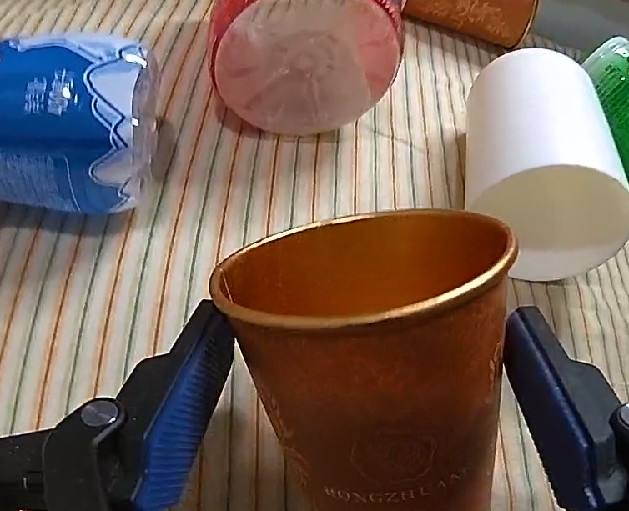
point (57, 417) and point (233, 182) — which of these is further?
point (233, 182)

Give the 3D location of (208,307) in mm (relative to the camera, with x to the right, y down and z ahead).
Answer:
(-25, 12, 119)

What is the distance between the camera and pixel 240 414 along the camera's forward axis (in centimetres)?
17.0

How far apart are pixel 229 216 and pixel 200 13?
14.7 centimetres

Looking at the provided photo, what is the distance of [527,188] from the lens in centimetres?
18.1

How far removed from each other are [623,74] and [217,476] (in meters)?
0.303

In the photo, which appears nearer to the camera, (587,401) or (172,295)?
(587,401)

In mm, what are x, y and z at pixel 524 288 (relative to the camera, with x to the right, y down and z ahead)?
(98, 17, 227)

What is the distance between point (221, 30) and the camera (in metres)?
0.188

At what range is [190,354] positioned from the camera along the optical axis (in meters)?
0.101

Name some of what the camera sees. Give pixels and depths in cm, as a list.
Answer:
- upright orange cup [389,389]: 9.3 cm

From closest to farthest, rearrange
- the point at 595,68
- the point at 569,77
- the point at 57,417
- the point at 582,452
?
the point at 582,452 < the point at 57,417 < the point at 569,77 < the point at 595,68

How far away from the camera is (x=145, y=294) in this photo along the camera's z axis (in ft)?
0.604

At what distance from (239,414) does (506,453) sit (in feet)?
0.337

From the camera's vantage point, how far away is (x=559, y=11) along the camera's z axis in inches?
13.64

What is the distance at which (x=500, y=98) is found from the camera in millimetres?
212

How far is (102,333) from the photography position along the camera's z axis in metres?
0.172

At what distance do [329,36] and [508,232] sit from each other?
0.408ft
